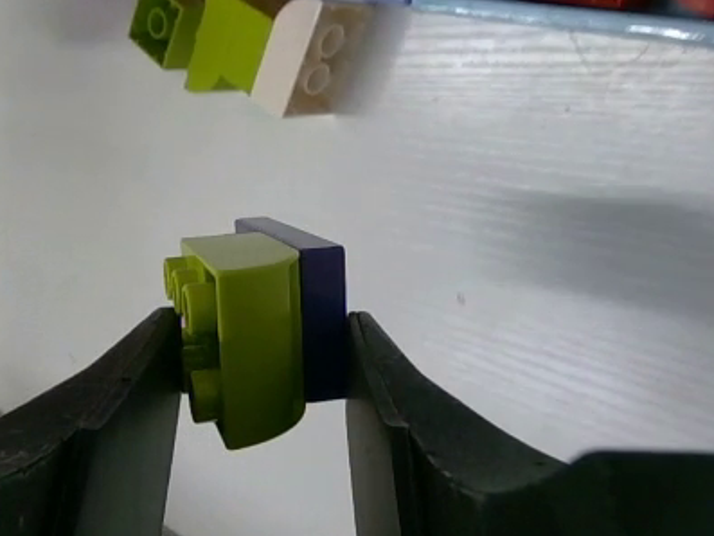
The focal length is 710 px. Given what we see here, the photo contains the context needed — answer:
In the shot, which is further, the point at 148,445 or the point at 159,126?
the point at 159,126

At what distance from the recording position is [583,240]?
0.239 metres

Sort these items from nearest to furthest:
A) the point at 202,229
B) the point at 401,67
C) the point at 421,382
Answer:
the point at 421,382, the point at 401,67, the point at 202,229

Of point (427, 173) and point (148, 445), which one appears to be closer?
point (148, 445)

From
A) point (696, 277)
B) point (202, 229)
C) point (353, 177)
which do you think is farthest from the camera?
point (202, 229)

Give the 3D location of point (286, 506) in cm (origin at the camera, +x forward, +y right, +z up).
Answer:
(36.1, -3.6, -12.0)

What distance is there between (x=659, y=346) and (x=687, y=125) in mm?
69

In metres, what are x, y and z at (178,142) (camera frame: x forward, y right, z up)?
(0.353, -0.091, 0.064)

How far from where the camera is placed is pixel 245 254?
138 mm

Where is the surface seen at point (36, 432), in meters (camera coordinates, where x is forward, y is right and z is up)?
(0.080, -0.037, -0.019)

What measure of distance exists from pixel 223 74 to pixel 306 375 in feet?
0.588

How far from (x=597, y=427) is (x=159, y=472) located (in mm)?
178

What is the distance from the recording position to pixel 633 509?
0.111ft

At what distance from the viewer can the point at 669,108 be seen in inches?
8.46

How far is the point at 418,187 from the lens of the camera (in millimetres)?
273

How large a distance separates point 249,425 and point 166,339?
0.079 feet

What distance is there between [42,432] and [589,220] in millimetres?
195

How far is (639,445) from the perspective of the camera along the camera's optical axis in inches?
9.59

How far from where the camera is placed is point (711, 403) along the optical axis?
0.227m

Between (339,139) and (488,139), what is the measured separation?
2.63 inches

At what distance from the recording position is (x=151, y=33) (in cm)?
31.7

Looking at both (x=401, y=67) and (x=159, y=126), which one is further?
(x=159, y=126)

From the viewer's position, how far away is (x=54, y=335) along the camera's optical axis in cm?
47.5
